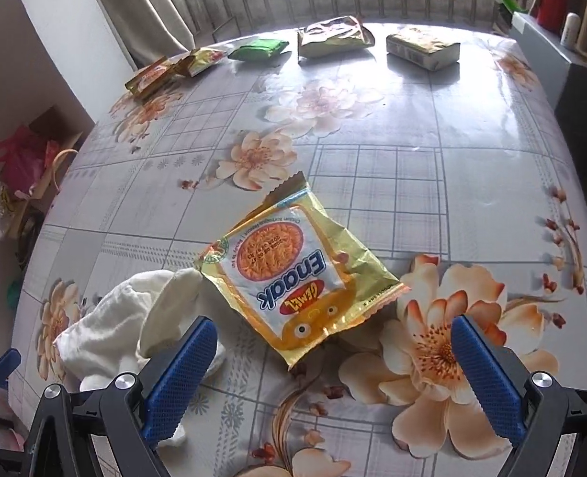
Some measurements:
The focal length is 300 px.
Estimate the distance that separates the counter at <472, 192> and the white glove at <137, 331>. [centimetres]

24.0

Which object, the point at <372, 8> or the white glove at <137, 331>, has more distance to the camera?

point at <372, 8>

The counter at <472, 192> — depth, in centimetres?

17.0

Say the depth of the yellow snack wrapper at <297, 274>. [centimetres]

16.1

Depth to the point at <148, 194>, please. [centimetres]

25.9

